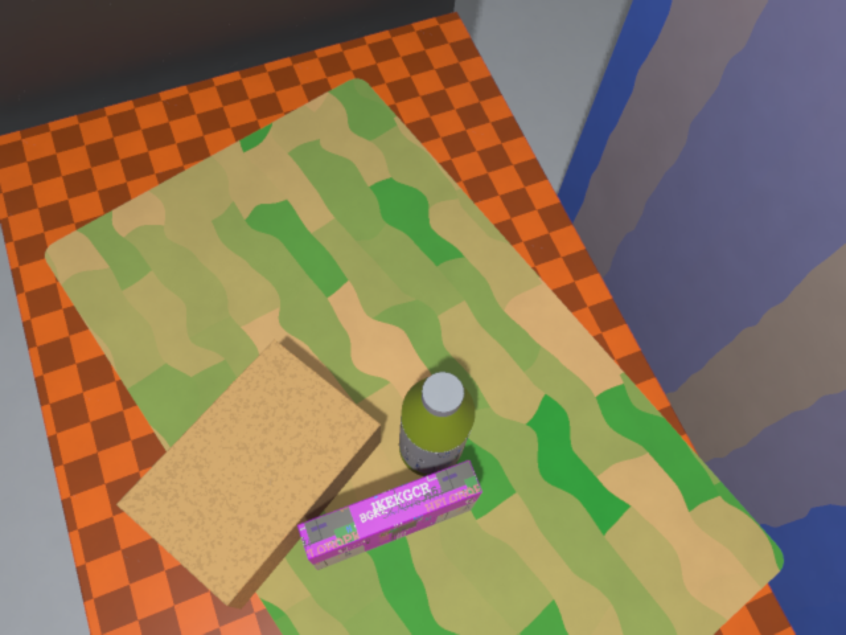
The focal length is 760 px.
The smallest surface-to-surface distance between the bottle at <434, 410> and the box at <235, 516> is 16 mm.
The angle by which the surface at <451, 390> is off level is 0 deg.
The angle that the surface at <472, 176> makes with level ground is 0 deg.
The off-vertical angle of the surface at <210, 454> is 90 deg.
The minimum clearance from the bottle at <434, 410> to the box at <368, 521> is 11 mm.
